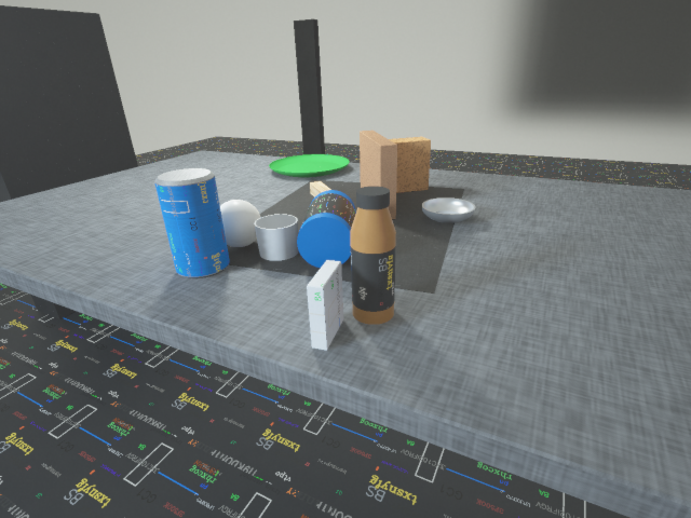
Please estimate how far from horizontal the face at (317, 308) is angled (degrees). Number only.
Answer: 90
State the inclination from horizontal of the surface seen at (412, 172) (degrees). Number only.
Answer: 90
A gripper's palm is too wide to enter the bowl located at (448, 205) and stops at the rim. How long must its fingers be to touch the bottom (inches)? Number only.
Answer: 0.7
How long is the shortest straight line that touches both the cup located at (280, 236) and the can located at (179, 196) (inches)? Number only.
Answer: 1.6
